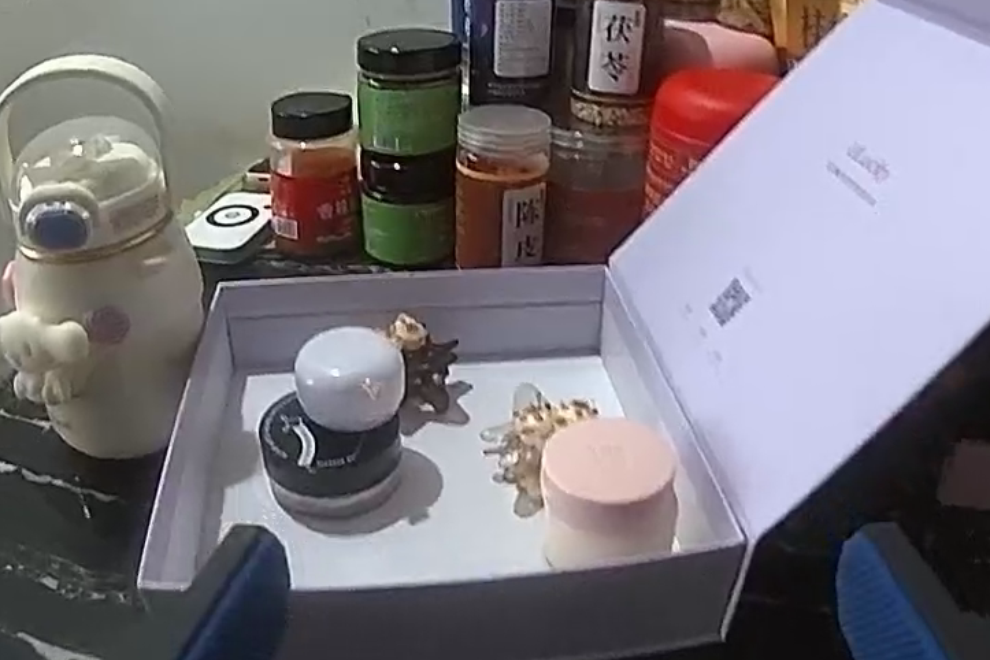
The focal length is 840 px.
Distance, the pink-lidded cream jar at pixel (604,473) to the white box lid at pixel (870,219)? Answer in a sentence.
In the real scene, the pink-lidded cream jar at pixel (604,473) and the white box lid at pixel (870,219) are separated by 153 millimetres, point to point.

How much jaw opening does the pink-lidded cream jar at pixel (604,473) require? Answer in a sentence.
Measured across, the pink-lidded cream jar at pixel (604,473) comes to 48 millimetres.

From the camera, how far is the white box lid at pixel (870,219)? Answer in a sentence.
Relative to the camera, the white box lid at pixel (870,219) sits at a depth of 337 millimetres.

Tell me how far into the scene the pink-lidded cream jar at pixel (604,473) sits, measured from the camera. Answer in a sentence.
In this image, the depth of the pink-lidded cream jar at pixel (604,473) is roughly 306 millimetres.

